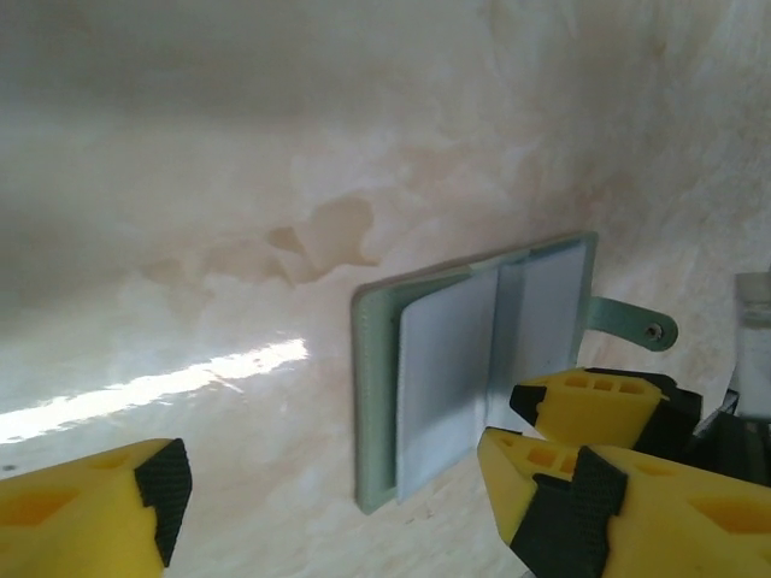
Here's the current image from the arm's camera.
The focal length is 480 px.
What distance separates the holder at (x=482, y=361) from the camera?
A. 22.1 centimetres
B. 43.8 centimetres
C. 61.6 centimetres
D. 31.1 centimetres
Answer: A
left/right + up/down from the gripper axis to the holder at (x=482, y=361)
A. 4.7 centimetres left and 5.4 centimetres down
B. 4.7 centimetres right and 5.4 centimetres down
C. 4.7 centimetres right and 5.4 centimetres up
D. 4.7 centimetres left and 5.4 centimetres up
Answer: B
